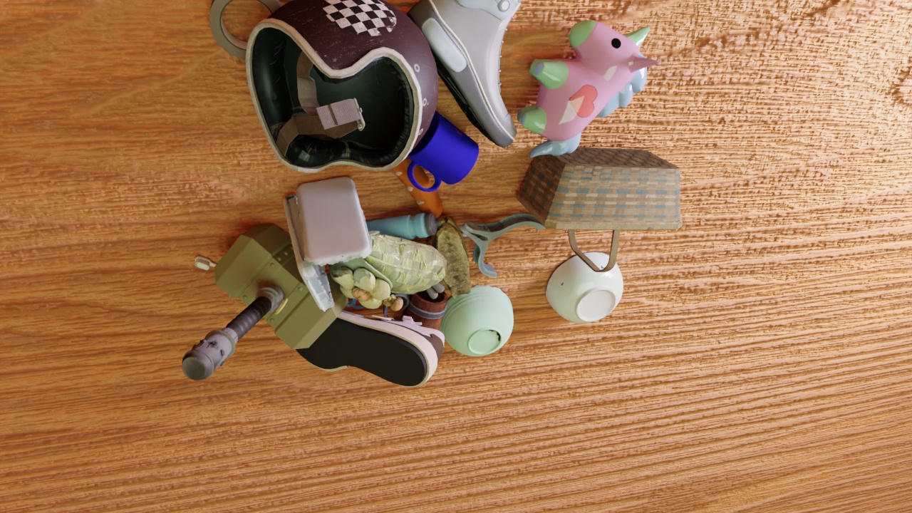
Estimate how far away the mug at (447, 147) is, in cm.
99.1
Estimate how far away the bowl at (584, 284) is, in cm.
126.4
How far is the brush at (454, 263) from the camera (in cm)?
114.1
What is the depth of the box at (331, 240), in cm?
97.0
